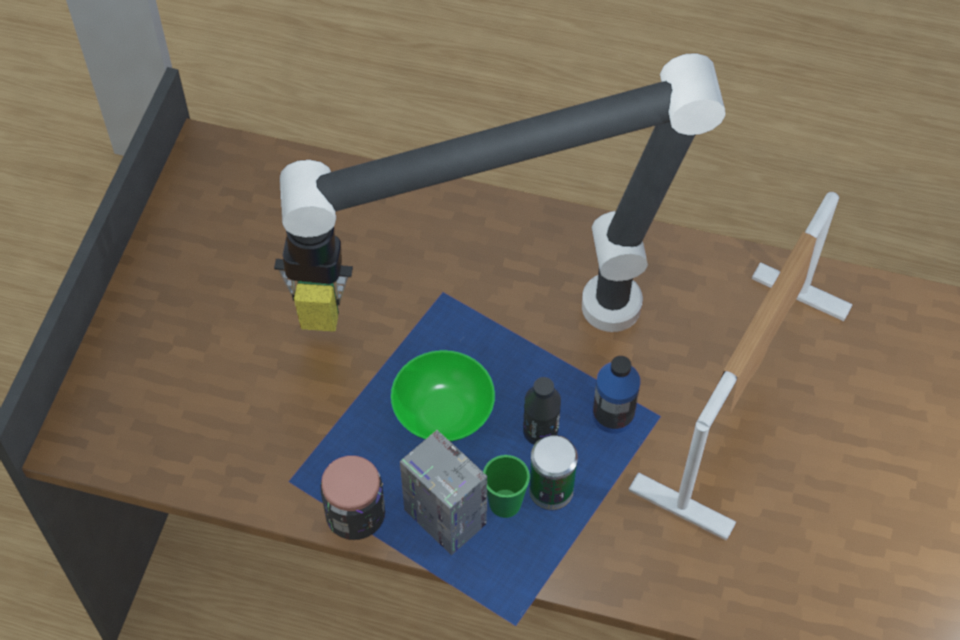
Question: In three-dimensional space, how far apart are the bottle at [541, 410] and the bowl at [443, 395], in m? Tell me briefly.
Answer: They're about 0.20 m apart.

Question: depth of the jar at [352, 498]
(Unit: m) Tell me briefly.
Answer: The depth is 2.22 m.

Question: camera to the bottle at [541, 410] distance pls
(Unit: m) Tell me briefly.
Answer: 2.30 m from the camera.

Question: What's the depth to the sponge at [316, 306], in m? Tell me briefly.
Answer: 2.38 m or so.

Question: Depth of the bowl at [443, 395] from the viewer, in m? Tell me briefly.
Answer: Roughly 2.43 m from the viewpoint.

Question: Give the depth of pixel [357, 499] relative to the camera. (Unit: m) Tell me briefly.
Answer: That's 2.22 m.

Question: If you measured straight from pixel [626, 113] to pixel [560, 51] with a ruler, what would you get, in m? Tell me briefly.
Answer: 1.74 m or so.

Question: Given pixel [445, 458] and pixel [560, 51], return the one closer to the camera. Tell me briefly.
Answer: Pixel [445, 458] is in front.

